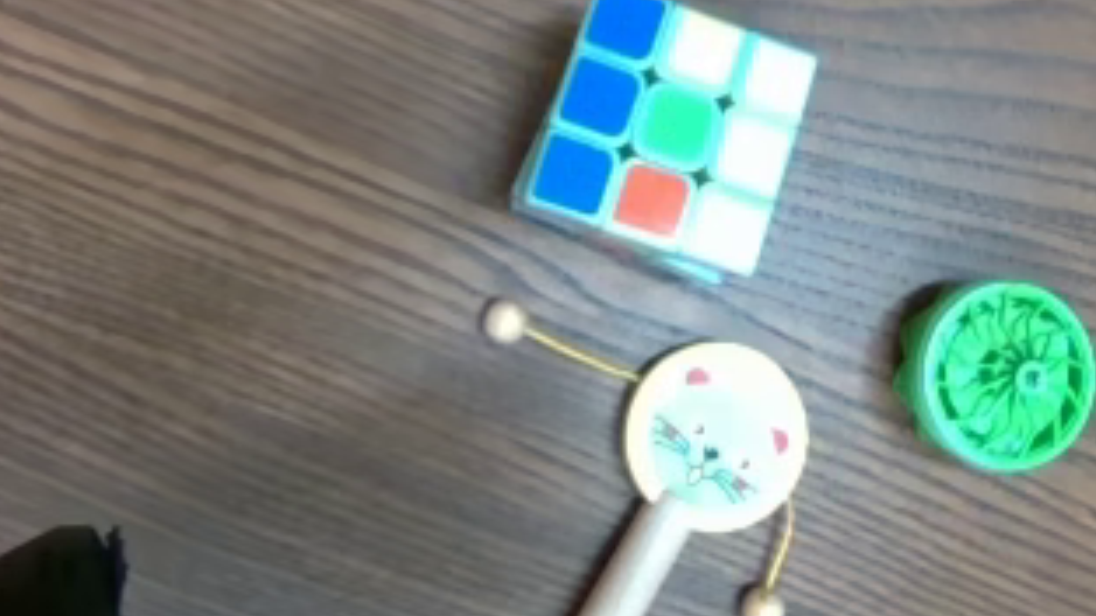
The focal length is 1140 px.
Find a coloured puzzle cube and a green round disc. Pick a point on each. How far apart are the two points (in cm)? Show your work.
Coloured puzzle cube: at (667, 120), depth ≈ 26.3 cm
Green round disc: at (999, 376), depth ≈ 30.9 cm
Difference in the image plane ≈ 11.2 cm
Depth difference = 30.9 - 26.3 = 4.6 cm
Distance = √(difference in the image plane² + depth difference²) = √(11.2² + 4.6²) = 12.1 cm
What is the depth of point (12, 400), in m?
0.284
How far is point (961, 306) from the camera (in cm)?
30.9
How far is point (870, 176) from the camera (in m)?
0.331
